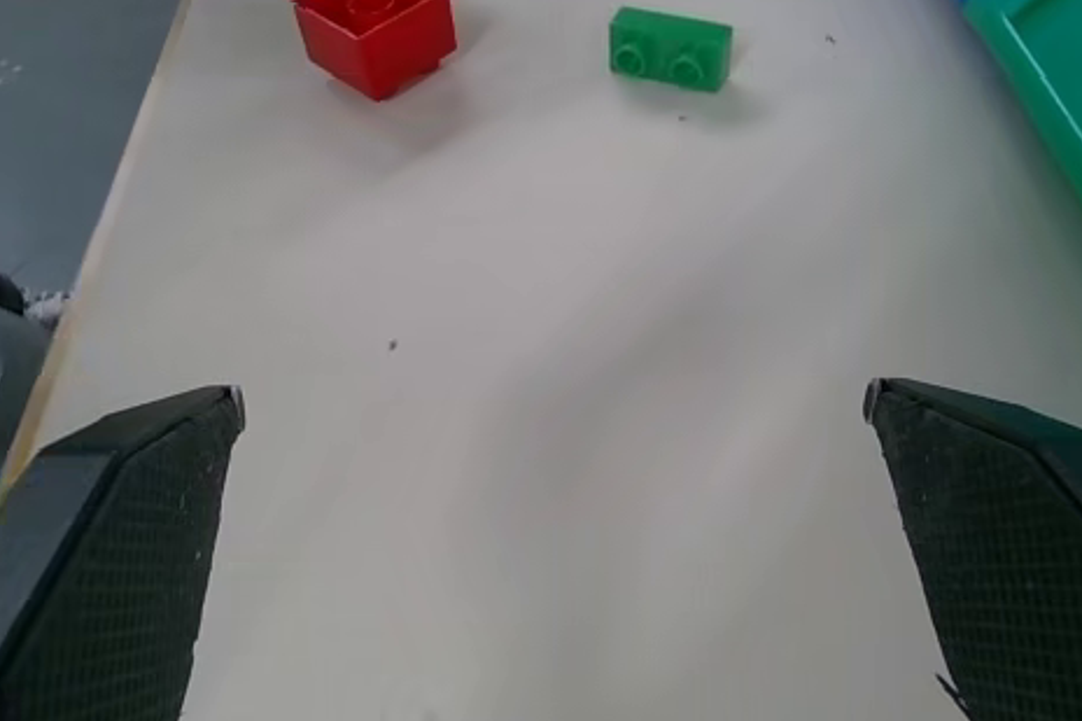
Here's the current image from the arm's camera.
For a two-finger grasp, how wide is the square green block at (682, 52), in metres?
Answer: 0.017m.
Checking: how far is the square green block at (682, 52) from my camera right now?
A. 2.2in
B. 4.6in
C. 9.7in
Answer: C
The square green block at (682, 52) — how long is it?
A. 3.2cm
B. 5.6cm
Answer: A
